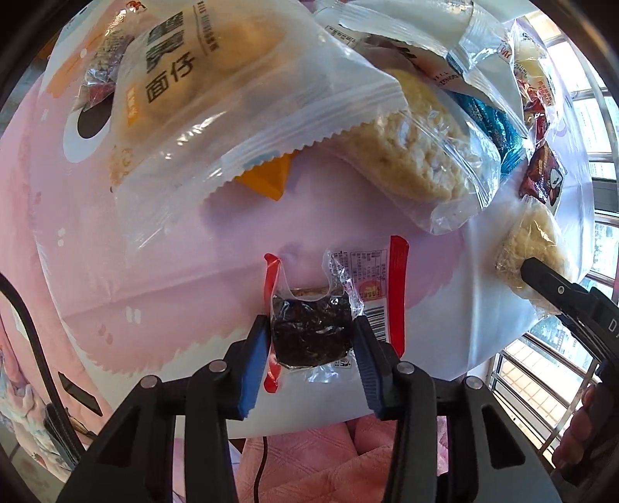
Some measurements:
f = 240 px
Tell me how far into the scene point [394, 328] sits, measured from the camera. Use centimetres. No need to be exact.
13 centimetres
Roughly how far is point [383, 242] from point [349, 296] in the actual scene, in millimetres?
35 millimetres
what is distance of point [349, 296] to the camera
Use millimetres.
119 millimetres
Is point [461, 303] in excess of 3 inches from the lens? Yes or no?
Yes
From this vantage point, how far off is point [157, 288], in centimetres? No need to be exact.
12 centimetres
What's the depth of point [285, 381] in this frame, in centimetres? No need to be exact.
14 centimetres
